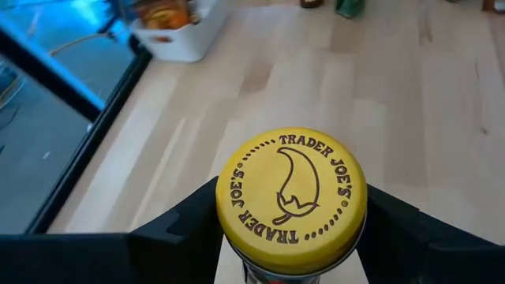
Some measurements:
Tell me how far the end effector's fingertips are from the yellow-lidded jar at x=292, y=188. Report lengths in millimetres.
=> 34
